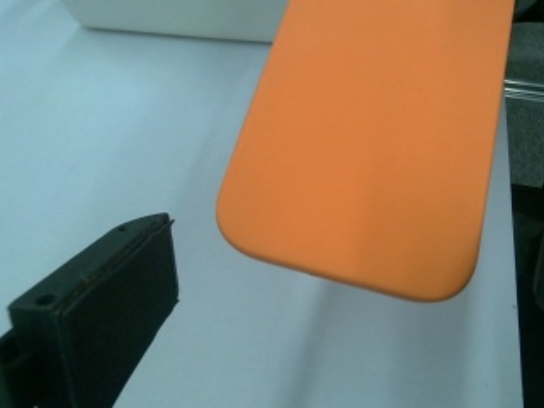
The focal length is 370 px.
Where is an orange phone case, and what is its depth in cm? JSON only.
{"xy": [352, 204], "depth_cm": 10.3}
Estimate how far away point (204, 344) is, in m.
0.184
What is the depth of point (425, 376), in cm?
17.3
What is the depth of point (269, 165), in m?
0.106
